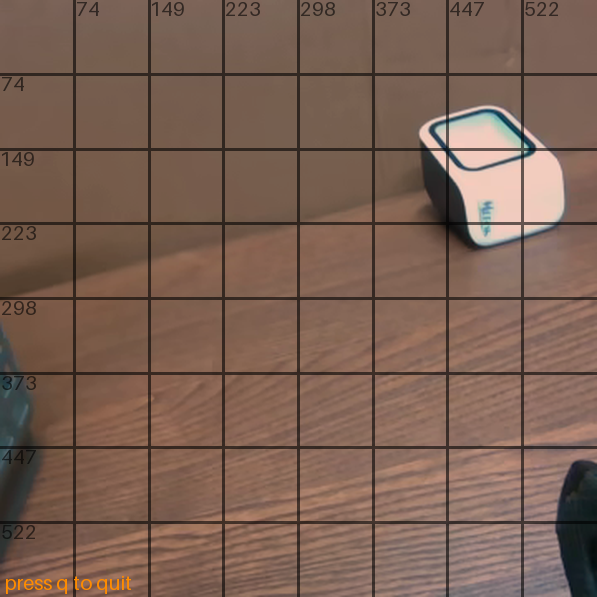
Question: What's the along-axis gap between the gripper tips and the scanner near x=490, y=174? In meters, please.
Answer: ~0.388 m

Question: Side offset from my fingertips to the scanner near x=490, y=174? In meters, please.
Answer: 0.189 m right

